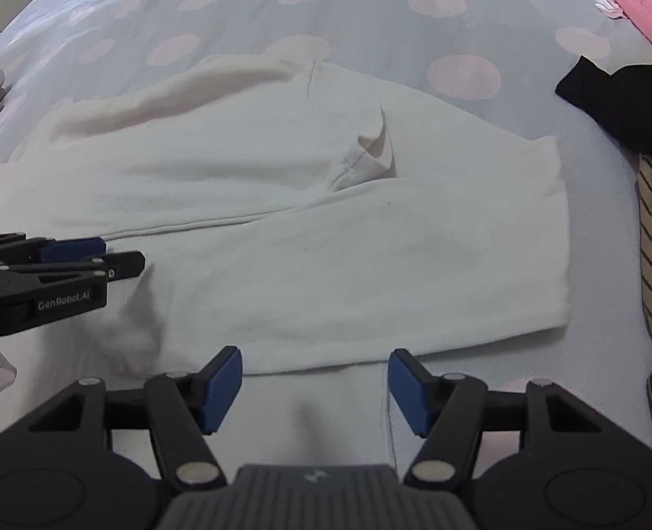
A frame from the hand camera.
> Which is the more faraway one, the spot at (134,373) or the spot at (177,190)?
spot at (177,190)
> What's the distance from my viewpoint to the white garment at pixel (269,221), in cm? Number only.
29.2
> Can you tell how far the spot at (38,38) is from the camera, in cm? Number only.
64.0
